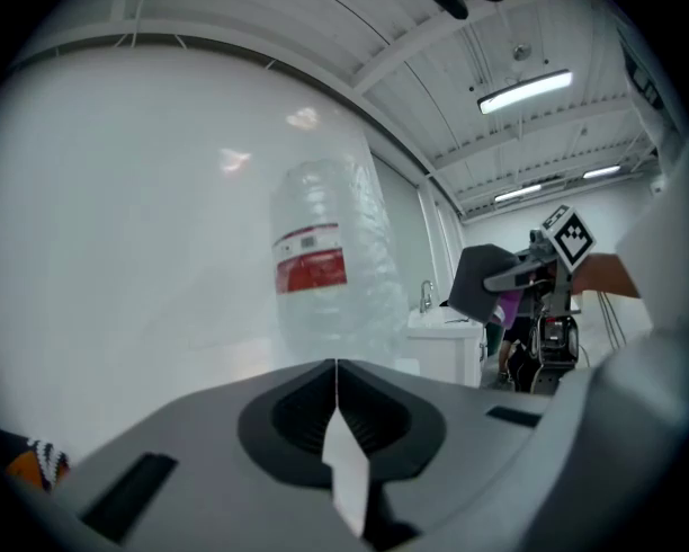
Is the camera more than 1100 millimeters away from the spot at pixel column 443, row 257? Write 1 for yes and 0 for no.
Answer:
1
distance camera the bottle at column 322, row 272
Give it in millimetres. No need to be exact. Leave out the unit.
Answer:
248
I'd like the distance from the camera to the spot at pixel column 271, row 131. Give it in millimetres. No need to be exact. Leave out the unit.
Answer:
654
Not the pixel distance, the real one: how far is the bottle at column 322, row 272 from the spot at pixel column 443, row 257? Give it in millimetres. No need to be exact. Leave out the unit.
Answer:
2654
